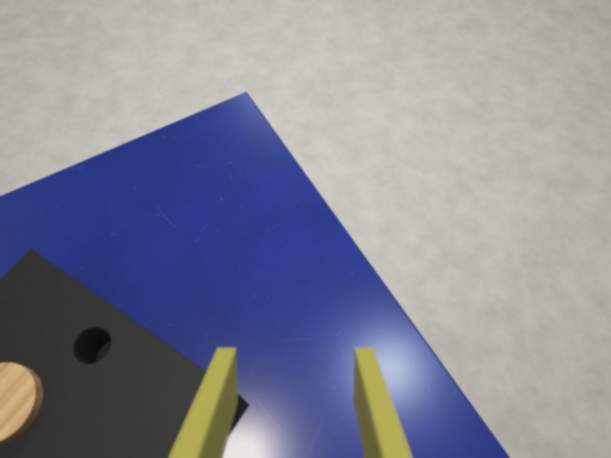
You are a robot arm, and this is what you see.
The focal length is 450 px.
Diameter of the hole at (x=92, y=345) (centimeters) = 2
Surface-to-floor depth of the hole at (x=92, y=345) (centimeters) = 3
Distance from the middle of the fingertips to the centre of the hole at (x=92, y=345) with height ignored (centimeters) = 12
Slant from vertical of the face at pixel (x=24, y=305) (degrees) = 90
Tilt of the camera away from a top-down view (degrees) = 27
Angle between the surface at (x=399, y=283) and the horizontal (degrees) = 0
